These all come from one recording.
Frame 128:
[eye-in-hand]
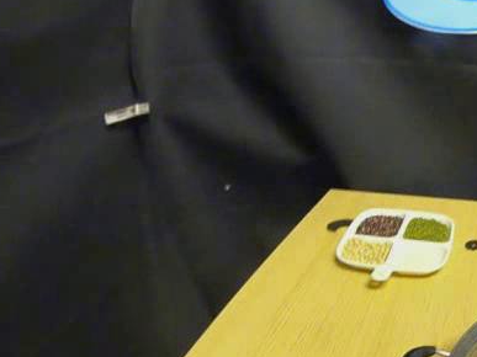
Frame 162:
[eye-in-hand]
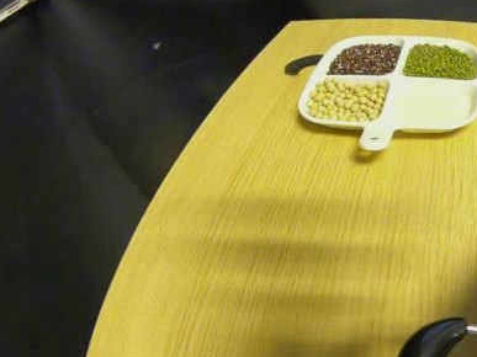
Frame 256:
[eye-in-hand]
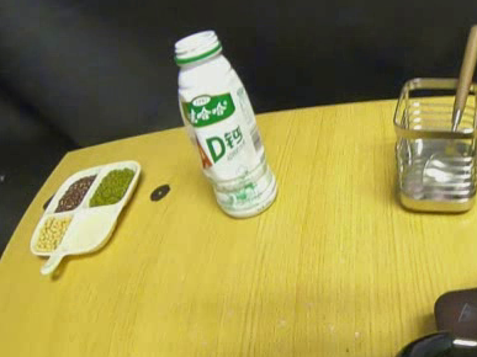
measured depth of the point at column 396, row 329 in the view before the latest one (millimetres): 194
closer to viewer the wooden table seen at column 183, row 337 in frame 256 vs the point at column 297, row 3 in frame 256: wooden table seen at column 183, row 337 in frame 256
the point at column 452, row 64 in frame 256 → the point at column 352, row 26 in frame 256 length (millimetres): 181
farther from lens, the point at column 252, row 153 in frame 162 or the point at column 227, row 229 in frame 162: point at column 252, row 153 in frame 162
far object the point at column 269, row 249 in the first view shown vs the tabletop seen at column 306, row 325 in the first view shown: point at column 269, row 249 in the first view shown
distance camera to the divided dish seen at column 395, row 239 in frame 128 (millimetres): 516
